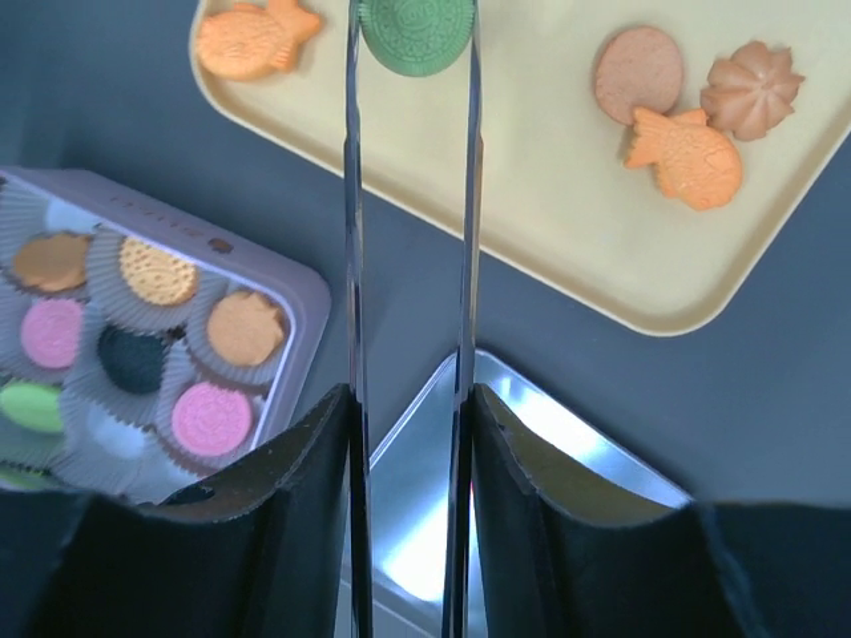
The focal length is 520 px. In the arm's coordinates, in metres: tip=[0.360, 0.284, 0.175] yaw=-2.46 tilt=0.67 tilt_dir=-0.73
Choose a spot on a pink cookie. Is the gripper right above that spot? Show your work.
Pink cookie: pixel (51, 324)
Going straight down, the gripper lands at: (449, 303)
Error right in the image ≈ -0.234 m
Error up in the image ≈ -0.017 m
Image right, in the arm's axes = (cos(yaw), sin(yaw)) = (cos(-2.46), sin(-2.46)) = (-0.777, -0.630)
Image up, in the arm's axes = (-sin(yaw), cos(yaw)) = (0.630, -0.777)
Move = error right × image right + error up × image up = -0.234 × (-0.777, -0.630) + (-0.017) × (0.630, -0.777) = (0.171, 0.161) m
Target = tip + move = (0.360, 0.284) + (0.171, 0.161) = (0.531, 0.445) m
Distance to move = √(0.171² + 0.161²) = 0.235 m
Lined up (within 0.02 m)? 0.235 ≥ 0.02, so no
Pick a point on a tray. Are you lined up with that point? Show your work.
Tray: pixel (583, 222)
Going straight down, the gripper lands at: (449, 303)
Error right in the image ≈ 0.071 m
Error up in the image ≈ 0.046 m
Image right, in the arm's axes = (cos(yaw), sin(yaw)) = (cos(-2.46), sin(-2.46)) = (-0.777, -0.630)
Image up, in the arm's axes = (-sin(yaw), cos(yaw)) = (0.630, -0.777)
Move = error right × image right + error up × image up = 0.071 × (-0.777, -0.630) + 0.046 × (0.630, -0.777) = (-0.026, -0.080) m
Target = tip + move = (0.360, 0.284) + (-0.026, -0.080) = (0.334, 0.204) m
Distance to move = √((-0.026)² + (-0.080)²) = 0.084 m
Lined up (within 0.02 m)? 0.084 ≥ 0.02, so no
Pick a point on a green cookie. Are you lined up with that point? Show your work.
Green cookie: pixel (31, 404)
Going straight down, the gripper lands at: (449, 303)
Error right in the image ≈ -0.253 m
Error up in the image ≈ -0.066 m
Image right, in the arm's axes = (cos(yaw), sin(yaw)) = (cos(-2.46), sin(-2.46)) = (-0.777, -0.630)
Image up, in the arm's axes = (-sin(yaw), cos(yaw)) = (0.630, -0.777)
Move = error right × image right + error up × image up = -0.253 × (-0.777, -0.630) + (-0.066) × (0.630, -0.777) = (0.155, 0.211) m
Target = tip + move = (0.360, 0.284) + (0.155, 0.211) = (0.515, 0.495) m
Distance to move = √(0.155² + 0.211²) = 0.262 m
Lined up (within 0.02 m)? 0.262 ≥ 0.02, so no
